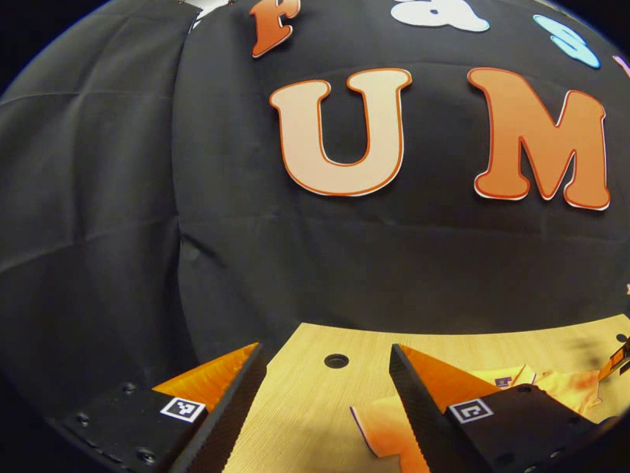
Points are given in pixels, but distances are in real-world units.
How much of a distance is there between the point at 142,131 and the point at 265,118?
328mm

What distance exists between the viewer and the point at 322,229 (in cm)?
58.3

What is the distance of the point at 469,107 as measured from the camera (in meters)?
0.36

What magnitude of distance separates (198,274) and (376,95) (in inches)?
26.26

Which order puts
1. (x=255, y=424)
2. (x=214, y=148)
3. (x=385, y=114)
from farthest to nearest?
(x=214, y=148), (x=385, y=114), (x=255, y=424)

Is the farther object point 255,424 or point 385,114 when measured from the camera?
point 385,114

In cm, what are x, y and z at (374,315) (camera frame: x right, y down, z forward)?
(15.3, 23.6, 60.9)

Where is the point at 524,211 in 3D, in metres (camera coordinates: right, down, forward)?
(0.428, -0.062, 0.376)

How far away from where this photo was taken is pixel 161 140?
0.53 meters

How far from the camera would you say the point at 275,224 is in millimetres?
610

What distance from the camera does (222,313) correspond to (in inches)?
26.11

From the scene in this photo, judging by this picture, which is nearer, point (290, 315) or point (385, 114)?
point (385, 114)

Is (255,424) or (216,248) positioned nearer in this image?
(255,424)

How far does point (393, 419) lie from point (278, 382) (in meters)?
0.26

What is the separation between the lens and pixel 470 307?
49.3cm

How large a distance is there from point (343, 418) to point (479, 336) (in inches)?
16.31

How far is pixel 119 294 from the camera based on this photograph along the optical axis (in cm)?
42.9

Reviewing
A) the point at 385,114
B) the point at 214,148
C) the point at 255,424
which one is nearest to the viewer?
the point at 255,424

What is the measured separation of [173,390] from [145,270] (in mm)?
555

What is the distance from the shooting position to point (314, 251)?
0.61m

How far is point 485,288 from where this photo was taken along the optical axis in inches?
18.29

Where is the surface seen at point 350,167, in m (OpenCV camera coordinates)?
(0.075, -0.167, 0.510)

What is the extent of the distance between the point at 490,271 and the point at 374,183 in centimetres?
34.4
